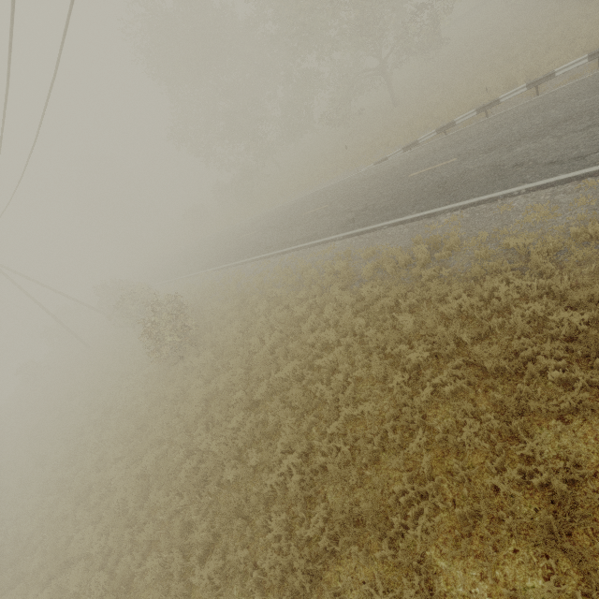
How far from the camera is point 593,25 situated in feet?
49.3

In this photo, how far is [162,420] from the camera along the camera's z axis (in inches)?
491

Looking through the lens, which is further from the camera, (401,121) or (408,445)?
(401,121)

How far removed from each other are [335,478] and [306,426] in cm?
183

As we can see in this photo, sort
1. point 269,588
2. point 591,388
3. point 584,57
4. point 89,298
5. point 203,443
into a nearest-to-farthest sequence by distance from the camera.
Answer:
point 591,388 → point 269,588 → point 203,443 → point 584,57 → point 89,298

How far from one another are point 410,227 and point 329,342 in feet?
19.9

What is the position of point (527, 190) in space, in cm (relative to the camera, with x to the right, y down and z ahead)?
(742, -355, 975)

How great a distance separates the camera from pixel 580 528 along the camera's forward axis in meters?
4.34

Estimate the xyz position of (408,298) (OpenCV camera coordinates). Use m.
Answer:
(3.48, -0.04, 9.55)

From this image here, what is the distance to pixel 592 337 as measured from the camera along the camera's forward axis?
5641 mm

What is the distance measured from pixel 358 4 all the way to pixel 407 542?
28.2 metres

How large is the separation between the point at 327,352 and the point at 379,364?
2.35 m

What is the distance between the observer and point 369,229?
1386 cm

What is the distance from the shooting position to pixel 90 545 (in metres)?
9.88

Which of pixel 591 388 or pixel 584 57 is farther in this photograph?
pixel 584 57

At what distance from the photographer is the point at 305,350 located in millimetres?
10367

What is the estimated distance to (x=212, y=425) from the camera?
35.9 feet

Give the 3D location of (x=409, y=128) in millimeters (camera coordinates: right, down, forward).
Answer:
(7229, -11228, 19688)

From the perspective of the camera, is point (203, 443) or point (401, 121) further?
point (401, 121)

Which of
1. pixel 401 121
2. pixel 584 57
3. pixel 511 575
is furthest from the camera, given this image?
pixel 401 121

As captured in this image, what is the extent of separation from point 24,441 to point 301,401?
23.9 m
